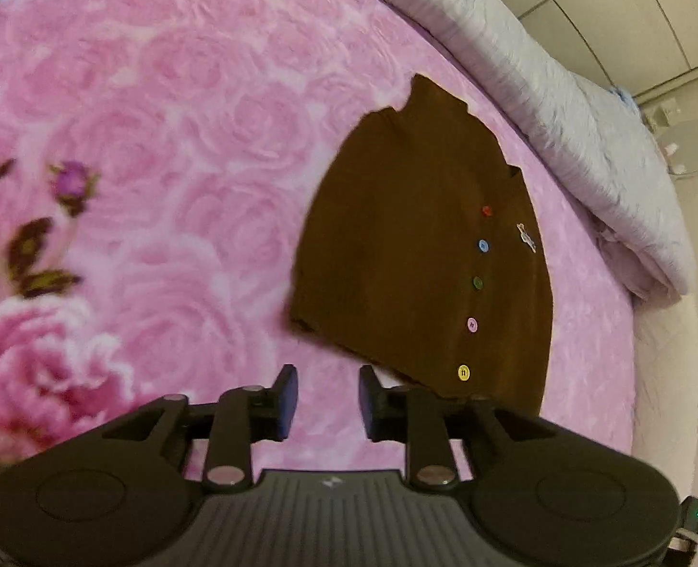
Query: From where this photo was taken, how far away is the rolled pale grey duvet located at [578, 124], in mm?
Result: 732
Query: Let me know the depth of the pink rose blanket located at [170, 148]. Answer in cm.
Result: 25.5
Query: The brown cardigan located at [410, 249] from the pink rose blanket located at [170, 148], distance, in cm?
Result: 25.1
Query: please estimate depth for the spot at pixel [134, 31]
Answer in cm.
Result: 25.4
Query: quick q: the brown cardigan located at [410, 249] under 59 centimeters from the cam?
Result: Yes
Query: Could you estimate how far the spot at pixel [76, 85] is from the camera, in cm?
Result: 21.1
